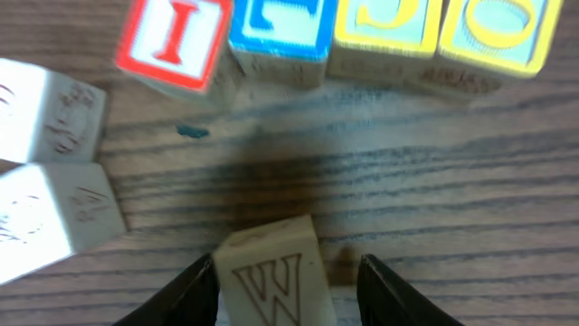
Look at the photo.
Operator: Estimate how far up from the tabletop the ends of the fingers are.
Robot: 1.9 cm
